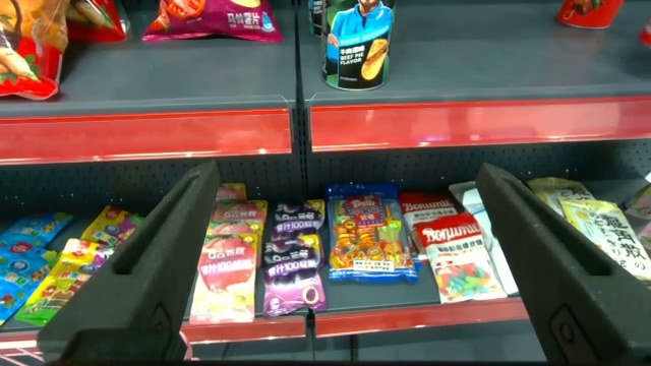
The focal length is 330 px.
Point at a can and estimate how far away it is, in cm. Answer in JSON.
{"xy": [358, 19], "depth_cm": 26.8}
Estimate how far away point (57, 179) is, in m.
0.690
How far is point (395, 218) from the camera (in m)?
0.695
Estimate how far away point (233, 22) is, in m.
0.396
